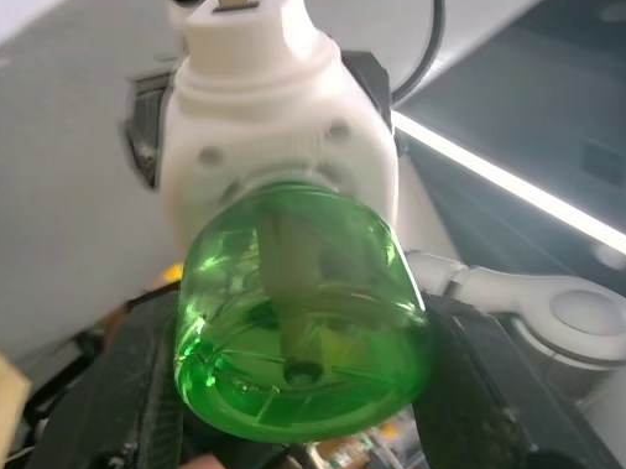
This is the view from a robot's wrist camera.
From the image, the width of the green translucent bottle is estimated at 3.8 centimeters.
